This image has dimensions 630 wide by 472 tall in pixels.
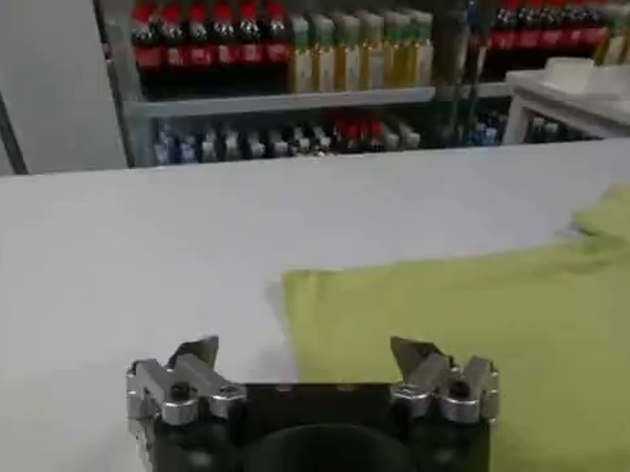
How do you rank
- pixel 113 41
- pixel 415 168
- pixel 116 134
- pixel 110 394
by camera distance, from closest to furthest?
1. pixel 110 394
2. pixel 415 168
3. pixel 113 41
4. pixel 116 134

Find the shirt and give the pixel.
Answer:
[511, 321]

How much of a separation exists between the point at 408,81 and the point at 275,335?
119.8 centimetres

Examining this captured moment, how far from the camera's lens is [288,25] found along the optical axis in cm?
121.4

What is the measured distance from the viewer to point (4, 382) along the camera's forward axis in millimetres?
252

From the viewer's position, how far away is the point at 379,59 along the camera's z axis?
126.4cm

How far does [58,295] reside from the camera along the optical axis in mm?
330

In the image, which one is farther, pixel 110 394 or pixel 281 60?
pixel 281 60

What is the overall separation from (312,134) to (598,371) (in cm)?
123.9

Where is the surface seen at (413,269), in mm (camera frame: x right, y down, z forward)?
(81, 28, 360)

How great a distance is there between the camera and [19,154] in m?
1.74

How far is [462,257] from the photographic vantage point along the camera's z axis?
0.38m

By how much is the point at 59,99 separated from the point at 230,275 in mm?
1738

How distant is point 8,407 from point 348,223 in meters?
0.32

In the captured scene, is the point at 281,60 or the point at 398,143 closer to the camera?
the point at 281,60

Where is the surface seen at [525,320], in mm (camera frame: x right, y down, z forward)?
(149, 60, 311)

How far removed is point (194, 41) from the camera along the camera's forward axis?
1.15m

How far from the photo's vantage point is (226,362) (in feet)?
0.90
